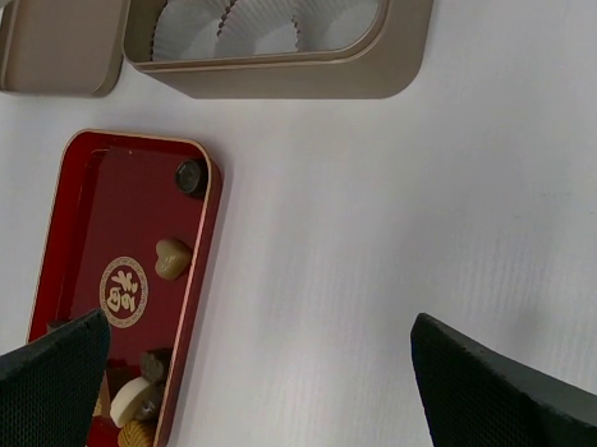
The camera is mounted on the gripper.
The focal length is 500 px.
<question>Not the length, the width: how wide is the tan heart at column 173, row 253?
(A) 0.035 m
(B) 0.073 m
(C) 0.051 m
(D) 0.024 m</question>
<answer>(D)</answer>
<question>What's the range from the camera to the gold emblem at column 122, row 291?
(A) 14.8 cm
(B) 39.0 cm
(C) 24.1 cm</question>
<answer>(B)</answer>
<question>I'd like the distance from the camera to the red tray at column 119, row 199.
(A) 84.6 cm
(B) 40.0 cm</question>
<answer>(B)</answer>
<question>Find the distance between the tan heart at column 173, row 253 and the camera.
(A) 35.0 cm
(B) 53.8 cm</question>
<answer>(A)</answer>
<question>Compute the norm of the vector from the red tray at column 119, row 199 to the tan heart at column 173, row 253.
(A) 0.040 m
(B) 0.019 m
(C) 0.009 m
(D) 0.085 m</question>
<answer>(D)</answer>
